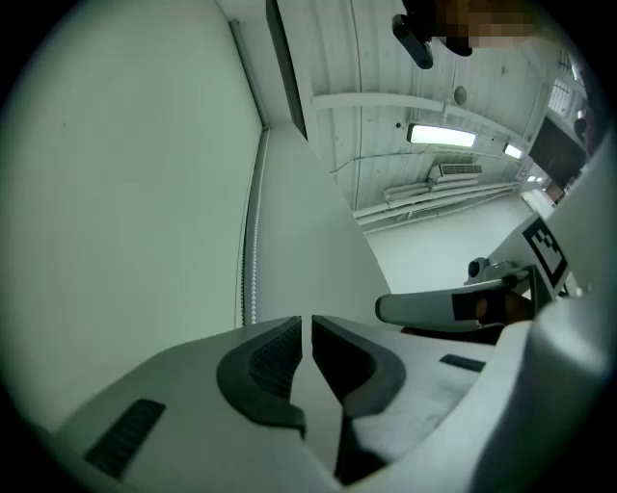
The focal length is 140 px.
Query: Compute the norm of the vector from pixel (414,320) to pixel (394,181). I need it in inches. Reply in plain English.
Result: Around 93.9 inches.
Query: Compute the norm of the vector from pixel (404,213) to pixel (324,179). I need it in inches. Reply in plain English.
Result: Around 87.7 inches.
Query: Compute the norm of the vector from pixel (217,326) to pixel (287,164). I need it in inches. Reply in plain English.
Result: Around 19.9 inches.
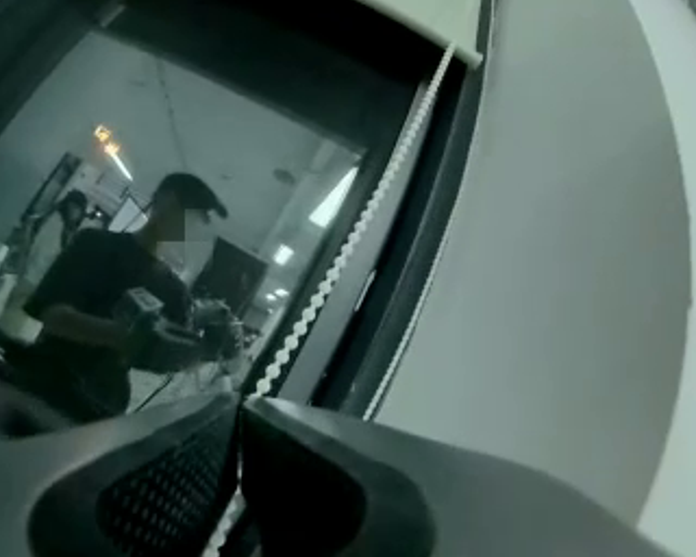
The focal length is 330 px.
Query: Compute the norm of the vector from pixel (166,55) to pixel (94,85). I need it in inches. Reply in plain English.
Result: Around 4.0 inches.
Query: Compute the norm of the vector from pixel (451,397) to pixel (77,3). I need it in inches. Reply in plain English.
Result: Around 25.6 inches.
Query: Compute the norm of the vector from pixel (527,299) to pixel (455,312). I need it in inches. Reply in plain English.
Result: Around 3.0 inches.
